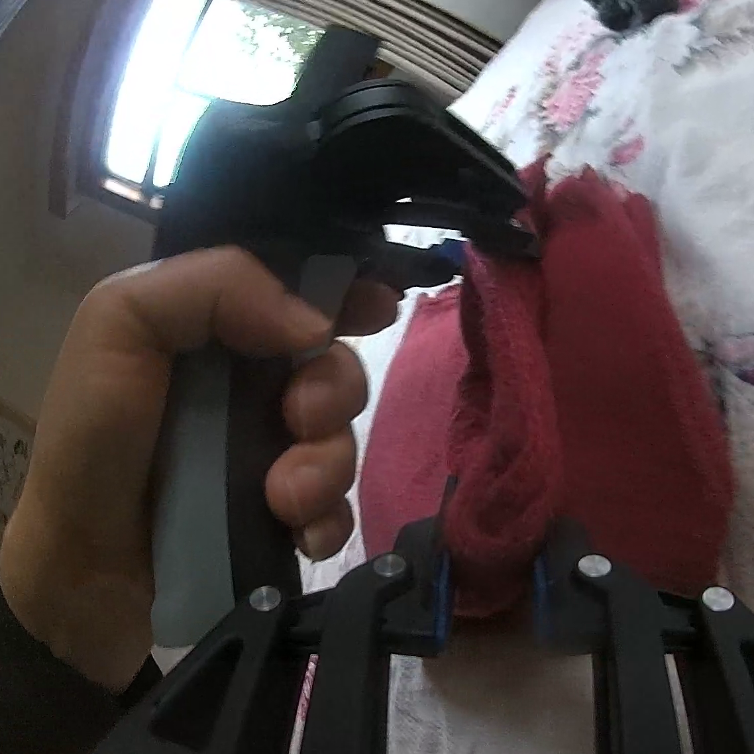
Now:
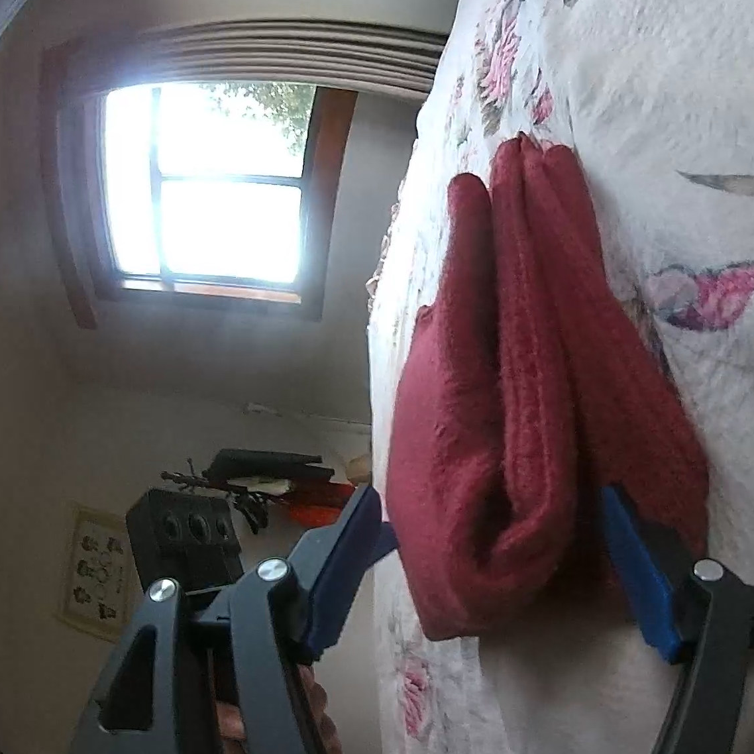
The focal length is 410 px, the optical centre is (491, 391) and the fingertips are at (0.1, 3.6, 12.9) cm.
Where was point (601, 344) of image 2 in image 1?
[661, 372]
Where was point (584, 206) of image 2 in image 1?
[656, 257]
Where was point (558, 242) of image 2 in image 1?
[628, 279]
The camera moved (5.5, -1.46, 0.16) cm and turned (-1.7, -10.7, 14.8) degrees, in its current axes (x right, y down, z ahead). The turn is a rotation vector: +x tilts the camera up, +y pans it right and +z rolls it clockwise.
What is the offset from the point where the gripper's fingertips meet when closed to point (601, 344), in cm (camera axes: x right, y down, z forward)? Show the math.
Same point in image 1: (661, 372)
Lens distortion: too large to triangulate
Depth by eye ≈ 12.1 cm
Right of the camera = (x - centre x) * depth / focal length = (601 - 491) * 12.1 / 410 = 3.2 cm
Down from the camera = (y - centre y) * depth / focal length = (344 - 391) * 12.1 / 410 = -1.4 cm
Offset = (right, down, depth) - fingertips = (3.2, -1.4, 12.1) - (0.1, 3.6, 12.9) = (3.1, -5.0, -0.8) cm
Between the fingers? no
